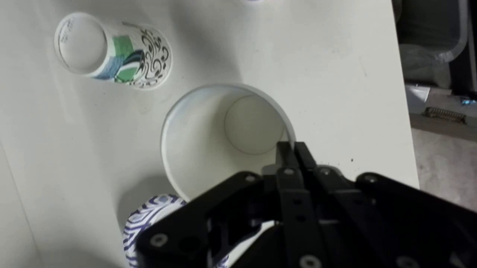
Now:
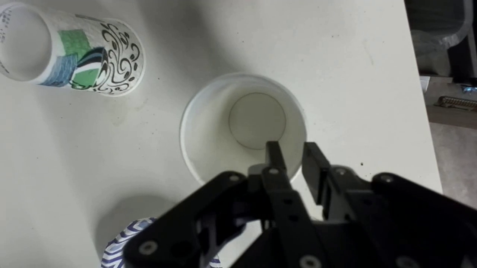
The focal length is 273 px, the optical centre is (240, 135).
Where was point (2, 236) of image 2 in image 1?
[36, 203]
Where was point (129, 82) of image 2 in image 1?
[158, 79]
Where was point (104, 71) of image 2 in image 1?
[141, 69]
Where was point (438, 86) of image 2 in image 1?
[438, 97]
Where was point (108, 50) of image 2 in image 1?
[145, 52]
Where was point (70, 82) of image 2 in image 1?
[114, 77]
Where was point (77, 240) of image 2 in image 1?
[101, 211]
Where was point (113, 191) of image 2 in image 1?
[135, 170]
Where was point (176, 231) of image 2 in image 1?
on the gripper
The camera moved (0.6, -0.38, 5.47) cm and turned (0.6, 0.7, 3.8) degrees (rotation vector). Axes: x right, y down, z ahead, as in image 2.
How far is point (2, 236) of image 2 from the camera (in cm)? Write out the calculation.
Same point in image 1: (36, 203)
Lens distortion: small
Corrected for the turn = (36, 203) rotated by (-0.6, -0.7, -3.8) degrees = (35, 220)
Shift in x = 35 - 2 = 33 px
Pixels from centre = 35 - 240 = -205 px
Depth = (focal length · move right - pixels from centre · move ahead) / shift = (273 · 0.6 - (-205) · 5.47) / 33 = (163.8 - (-1121.35)) / 33 = 1285.15 / 33 = 38.9 cm
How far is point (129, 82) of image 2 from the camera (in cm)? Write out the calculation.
Same point in image 1: (158, 79)
Lens distortion: small
Corrected for the turn = (158, 79) rotated by (-0.6, -0.7, -3.8) degrees = (151, 87)
Shift in x = 151 - 129 = 22 px
Pixels from centre = 151 - 240 = -89 px
Depth = (focal length · move right - pixels from centre · move ahead) / shift = (273 · 0.6 - (-89) · 5.47) / 22 = (163.8 - (-486.83)) / 22 = 650.63 / 22 = 29.6 cm
